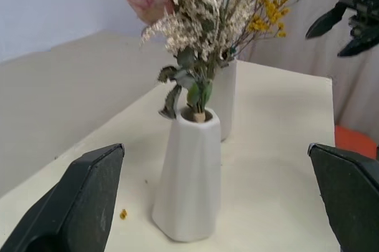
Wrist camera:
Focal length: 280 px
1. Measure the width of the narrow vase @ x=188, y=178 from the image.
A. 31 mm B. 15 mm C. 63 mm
C
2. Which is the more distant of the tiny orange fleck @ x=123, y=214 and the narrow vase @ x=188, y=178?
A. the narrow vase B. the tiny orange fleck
B
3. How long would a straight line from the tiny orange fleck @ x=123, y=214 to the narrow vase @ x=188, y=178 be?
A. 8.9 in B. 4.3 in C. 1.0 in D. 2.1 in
B
